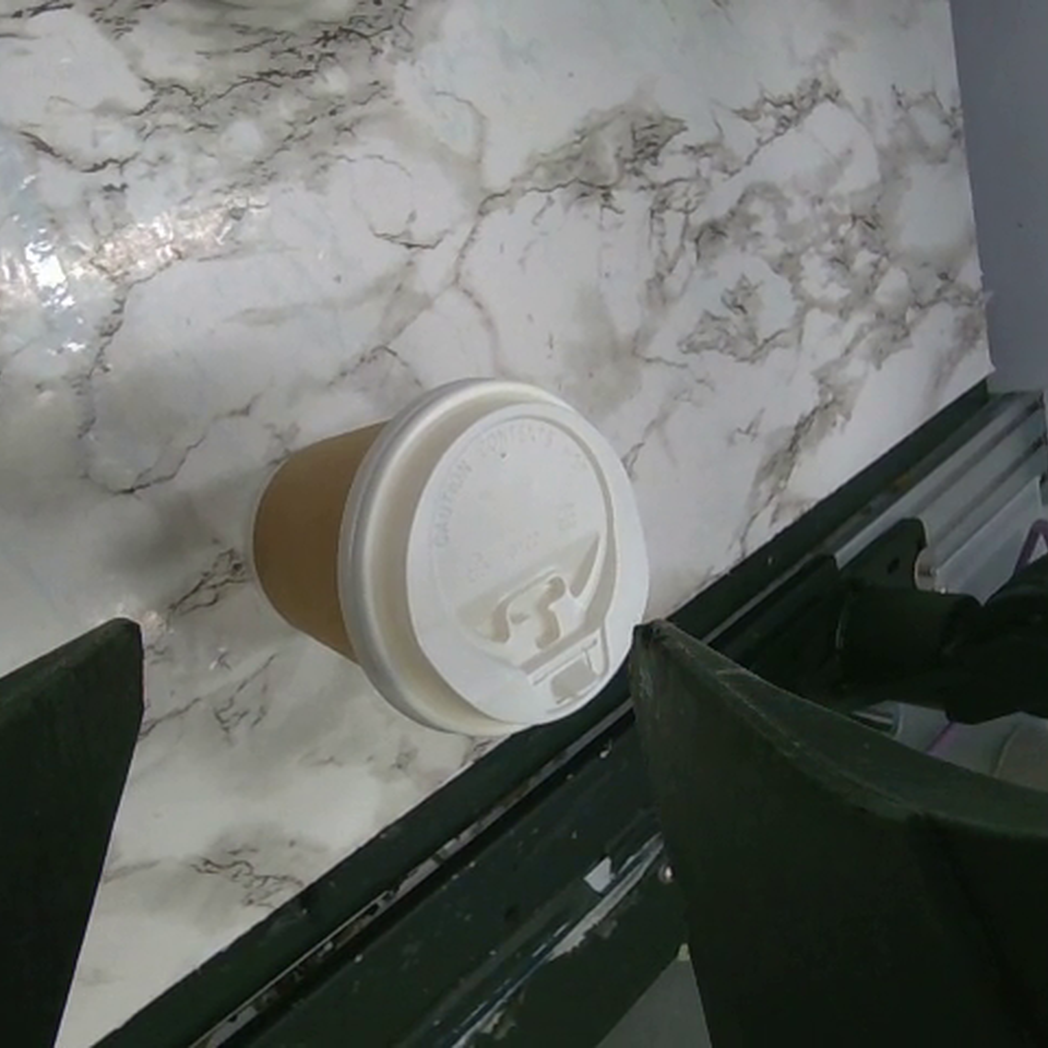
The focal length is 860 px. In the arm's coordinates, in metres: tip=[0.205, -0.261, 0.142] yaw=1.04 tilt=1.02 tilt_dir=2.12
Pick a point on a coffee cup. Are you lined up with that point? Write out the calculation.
Coffee cup: at (304, 557)
Going straight down, the gripper lands at: (140, 590)
Gap right in the image ≈ 0.025 m
Gap up in the image ≈ 0.010 m
Image right, in the arm's axes = (cos(yaw), sin(yaw)) = (cos(1.04), sin(1.04)) = (0.506, 0.862)
Image up, in the arm's axes = (-sin(yaw), cos(yaw)) = (-0.862, 0.506)
Move = gap right * image right + gap up * image up = 0.025 * (0.506, 0.862) + 0.010 * (-0.862, 0.506) = (0.004, 0.027) m
New position = tip + move = (0.205, -0.261) + (0.004, 0.027) = (0.209, -0.234) m
Length of the move = sqrt(0.004^2 + 0.027^2) = 0.027 m
Lined up (within 0.02 m)? 0.027 >= 0.02, so no
